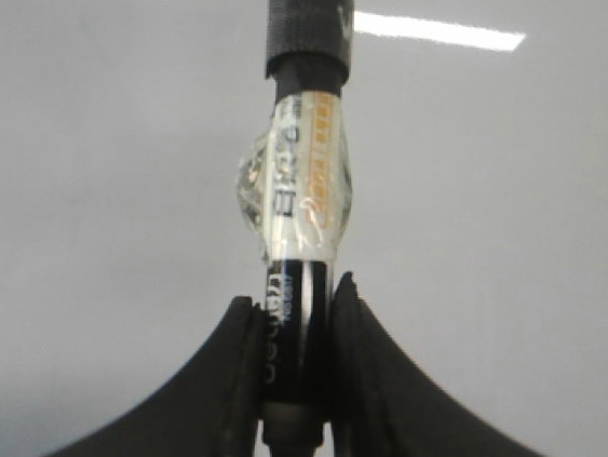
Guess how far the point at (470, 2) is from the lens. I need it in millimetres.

214 millimeters.

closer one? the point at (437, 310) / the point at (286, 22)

The point at (286, 22).

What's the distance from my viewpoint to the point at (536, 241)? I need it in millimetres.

248 millimeters.

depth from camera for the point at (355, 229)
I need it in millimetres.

245 millimeters.

